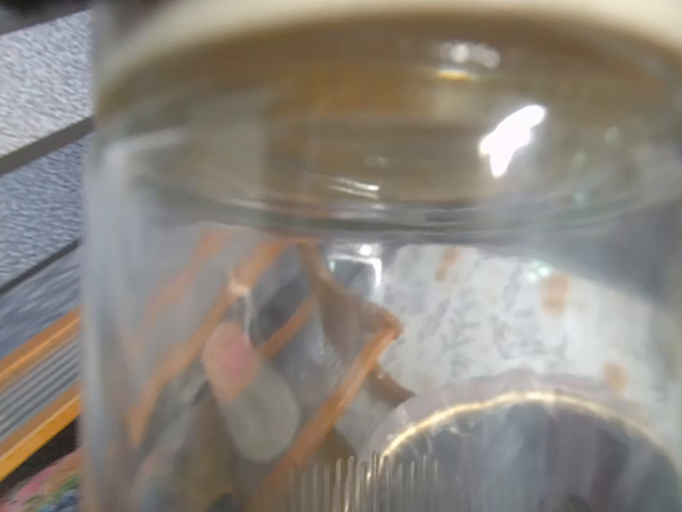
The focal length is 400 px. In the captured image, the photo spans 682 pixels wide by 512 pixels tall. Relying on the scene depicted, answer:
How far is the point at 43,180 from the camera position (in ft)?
1.35

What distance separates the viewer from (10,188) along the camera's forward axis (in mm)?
397

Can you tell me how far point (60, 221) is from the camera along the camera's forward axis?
42.6cm

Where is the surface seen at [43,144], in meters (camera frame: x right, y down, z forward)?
(-0.269, -0.094, 0.409)

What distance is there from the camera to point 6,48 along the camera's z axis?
38.3 centimetres

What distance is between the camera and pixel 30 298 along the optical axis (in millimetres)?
416

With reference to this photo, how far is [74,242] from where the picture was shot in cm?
43.5

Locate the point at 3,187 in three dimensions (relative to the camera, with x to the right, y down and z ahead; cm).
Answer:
(-29.3, -5.5, 39.4)

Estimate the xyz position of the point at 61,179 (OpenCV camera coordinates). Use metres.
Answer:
(-0.263, -0.066, 0.421)

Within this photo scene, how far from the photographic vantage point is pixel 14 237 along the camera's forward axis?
403 millimetres

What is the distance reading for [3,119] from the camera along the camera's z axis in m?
0.39

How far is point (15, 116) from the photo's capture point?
39.3cm
